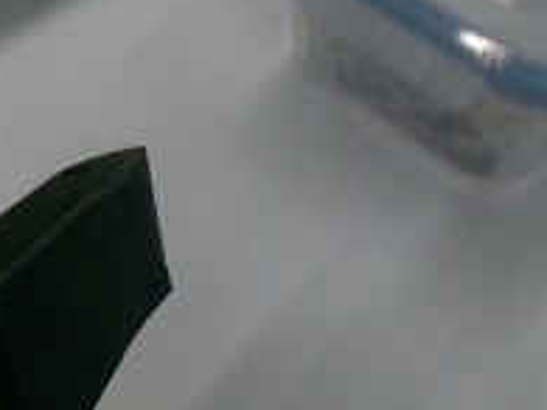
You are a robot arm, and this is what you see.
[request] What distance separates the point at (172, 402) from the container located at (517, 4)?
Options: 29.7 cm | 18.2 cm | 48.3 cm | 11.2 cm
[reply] 11.2 cm
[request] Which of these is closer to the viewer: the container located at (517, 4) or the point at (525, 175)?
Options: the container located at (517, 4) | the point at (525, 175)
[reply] the container located at (517, 4)
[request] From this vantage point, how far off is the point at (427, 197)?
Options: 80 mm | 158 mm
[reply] 158 mm
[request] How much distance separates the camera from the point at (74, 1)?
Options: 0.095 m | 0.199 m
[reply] 0.199 m
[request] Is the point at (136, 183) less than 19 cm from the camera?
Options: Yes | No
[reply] Yes
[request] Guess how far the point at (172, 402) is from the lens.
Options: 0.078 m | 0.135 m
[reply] 0.135 m
